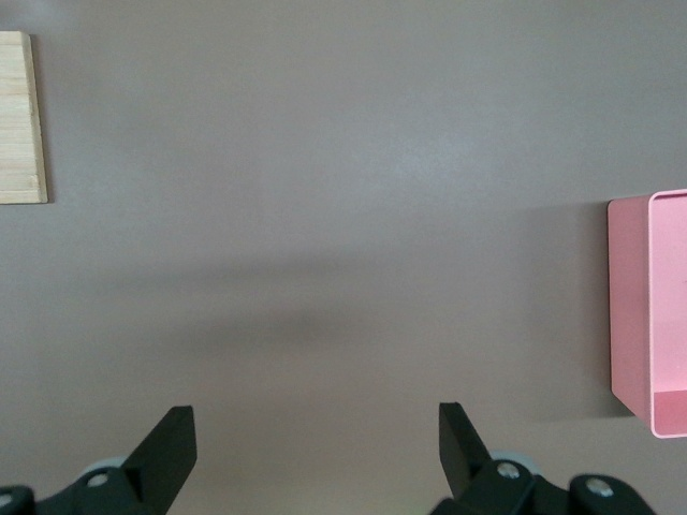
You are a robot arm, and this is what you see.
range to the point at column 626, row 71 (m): 0.571
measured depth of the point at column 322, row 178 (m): 0.602
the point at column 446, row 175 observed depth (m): 0.597
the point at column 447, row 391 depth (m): 0.638
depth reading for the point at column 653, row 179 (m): 0.589
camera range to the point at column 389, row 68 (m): 0.579
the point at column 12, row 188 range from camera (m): 0.602
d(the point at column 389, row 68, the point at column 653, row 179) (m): 0.409
